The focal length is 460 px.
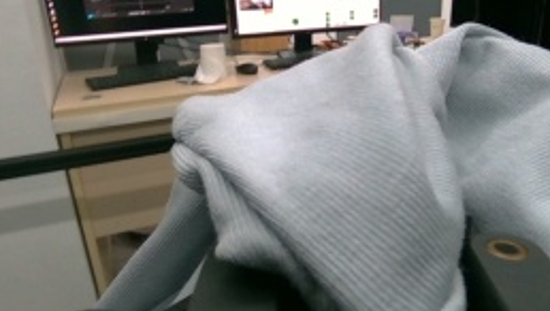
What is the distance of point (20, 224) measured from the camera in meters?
1.347

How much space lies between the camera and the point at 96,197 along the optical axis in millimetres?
1420

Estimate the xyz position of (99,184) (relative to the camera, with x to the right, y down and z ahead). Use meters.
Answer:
(-0.524, 0.086, 1.411)

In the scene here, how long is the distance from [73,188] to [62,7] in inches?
25.47

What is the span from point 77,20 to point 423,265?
1.760 meters

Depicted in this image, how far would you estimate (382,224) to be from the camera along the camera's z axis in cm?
6.1

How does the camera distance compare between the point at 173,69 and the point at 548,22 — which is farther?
the point at 173,69

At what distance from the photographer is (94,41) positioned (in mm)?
1647

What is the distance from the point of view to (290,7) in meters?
1.786

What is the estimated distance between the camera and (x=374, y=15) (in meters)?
1.867

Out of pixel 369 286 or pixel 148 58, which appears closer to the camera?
pixel 369 286

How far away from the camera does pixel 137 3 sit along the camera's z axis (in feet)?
5.457

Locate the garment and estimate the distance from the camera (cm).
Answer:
[401, 184], 6.3 cm

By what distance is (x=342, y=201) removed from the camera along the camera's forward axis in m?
0.063

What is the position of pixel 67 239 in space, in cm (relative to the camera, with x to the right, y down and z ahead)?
(-61.3, 24.9, 139.9)

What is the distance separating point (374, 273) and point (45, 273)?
1.555 meters

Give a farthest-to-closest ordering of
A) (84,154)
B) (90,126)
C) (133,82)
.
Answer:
(133,82), (90,126), (84,154)

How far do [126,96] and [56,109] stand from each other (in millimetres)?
193
